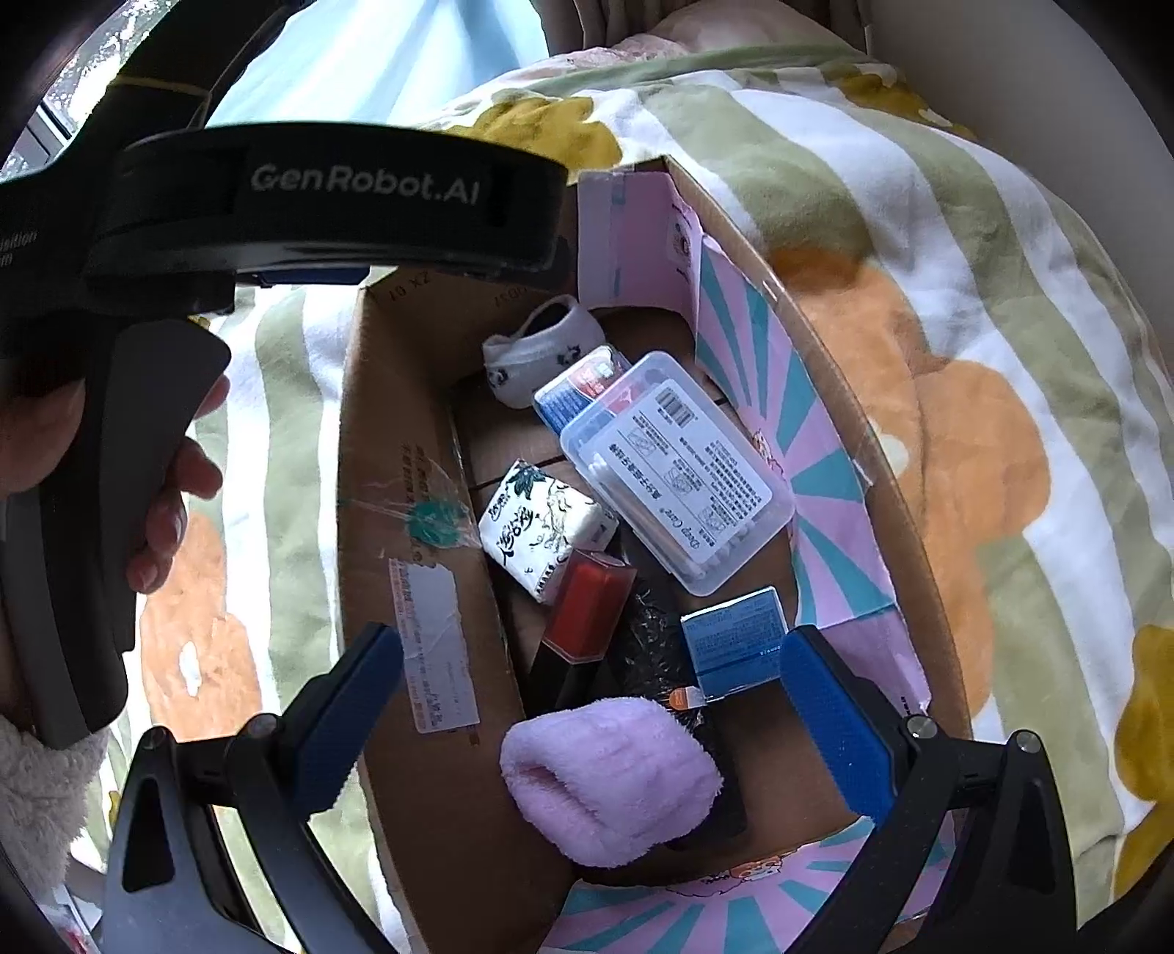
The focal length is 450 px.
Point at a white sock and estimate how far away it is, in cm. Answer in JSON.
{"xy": [538, 348], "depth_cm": 22.2}
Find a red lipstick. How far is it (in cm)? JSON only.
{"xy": [587, 605], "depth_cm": 17.4}
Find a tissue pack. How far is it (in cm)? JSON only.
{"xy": [543, 524], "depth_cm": 19.0}
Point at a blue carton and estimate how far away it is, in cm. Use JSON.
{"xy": [734, 638], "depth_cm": 15.4}
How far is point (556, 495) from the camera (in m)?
0.193
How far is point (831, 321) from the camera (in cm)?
21.7
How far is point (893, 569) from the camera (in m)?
0.096
